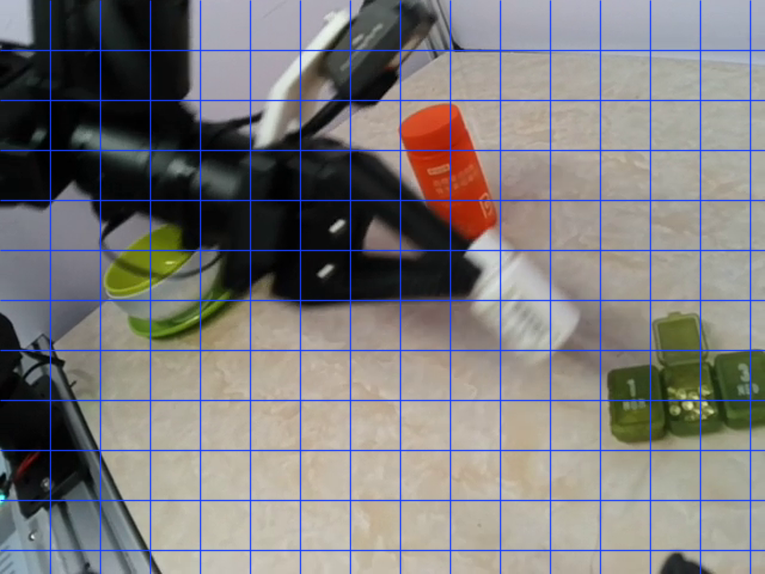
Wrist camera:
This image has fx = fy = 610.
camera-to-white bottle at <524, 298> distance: 25.5 centimetres
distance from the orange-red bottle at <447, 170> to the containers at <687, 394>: 25.0 centimetres
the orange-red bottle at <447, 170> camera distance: 47.0 centimetres
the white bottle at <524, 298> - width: 3.3 centimetres
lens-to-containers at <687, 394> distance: 30.1 centimetres
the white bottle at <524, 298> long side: 5.7 centimetres
